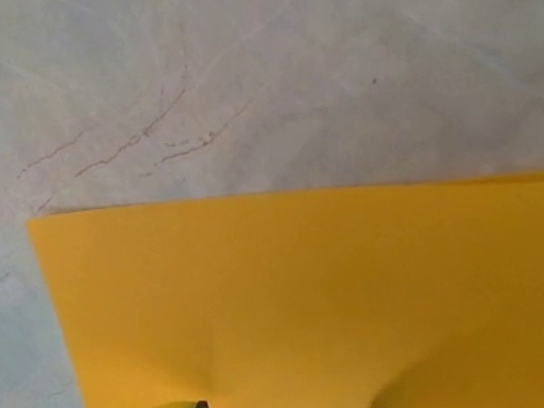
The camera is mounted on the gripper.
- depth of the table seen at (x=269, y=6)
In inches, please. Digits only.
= 2.6
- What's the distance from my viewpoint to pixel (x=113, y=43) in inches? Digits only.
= 3.1
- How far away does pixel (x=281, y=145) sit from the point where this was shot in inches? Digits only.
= 2.9
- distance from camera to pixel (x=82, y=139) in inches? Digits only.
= 3.5
